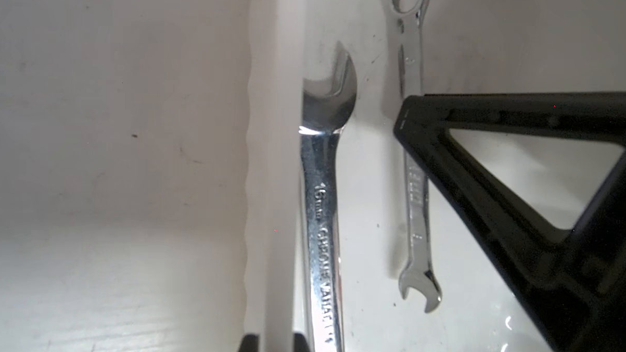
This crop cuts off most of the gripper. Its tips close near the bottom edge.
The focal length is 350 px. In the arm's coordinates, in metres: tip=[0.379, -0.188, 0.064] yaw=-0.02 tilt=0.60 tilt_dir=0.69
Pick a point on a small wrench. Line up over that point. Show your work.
Small wrench: pixel (418, 277)
Where the gripper would land: (217, 272)
Offset right in the image ≈ 0.092 m
Offset up in the image ≈ -0.014 m
Image right, in the arm's axes = (cos(yaw), sin(yaw)) = (cos(-0.02), sin(-0.02)) = (1.000, -0.020)
Image up, in the arm's axes = (-sin(yaw), cos(yaw)) = (0.020, 1.000)
Move = offset right × image right + offset up × image up = 0.092 × (1.000, -0.020) + (-0.014) × (0.020, 1.000) = (0.092, -0.016) m
Goal = tip + move = (0.379, -0.188) + (0.092, -0.016) = (0.471, -0.204) m
Distance to move = √(0.092² + (-0.016)²) = 0.093 m
Lined up before moving (within 0.02 m)? 0.093 ≥ 0.02, so no
